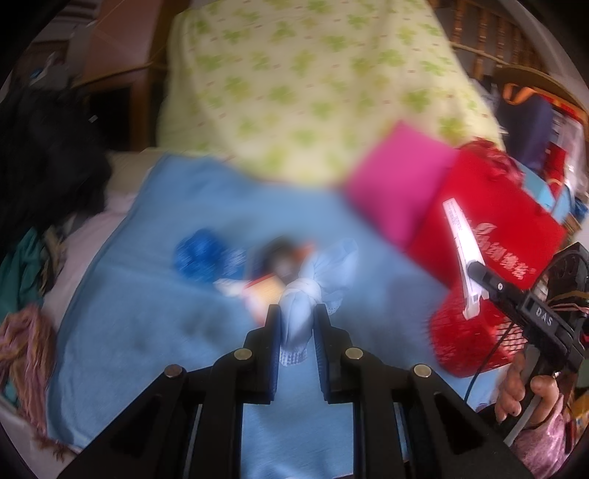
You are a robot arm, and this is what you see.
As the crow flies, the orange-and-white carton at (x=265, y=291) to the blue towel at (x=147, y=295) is 0.202 m.
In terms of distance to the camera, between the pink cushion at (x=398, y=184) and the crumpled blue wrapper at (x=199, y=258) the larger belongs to the pink cushion.
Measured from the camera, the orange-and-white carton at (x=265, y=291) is 0.323 m away.
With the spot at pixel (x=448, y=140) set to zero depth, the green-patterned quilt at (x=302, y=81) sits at 0.230 m.
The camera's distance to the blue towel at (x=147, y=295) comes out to 0.313 m.
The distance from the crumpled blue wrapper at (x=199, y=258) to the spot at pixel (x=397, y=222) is 0.498 m.
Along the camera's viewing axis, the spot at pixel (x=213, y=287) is 0.366 m out.
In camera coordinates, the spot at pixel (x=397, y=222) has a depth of 0.567 m.
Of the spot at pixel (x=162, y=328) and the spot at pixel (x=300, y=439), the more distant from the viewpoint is the spot at pixel (x=162, y=328).
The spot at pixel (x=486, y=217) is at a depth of 0.345 m.
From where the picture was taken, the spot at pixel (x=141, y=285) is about 0.323 m away.
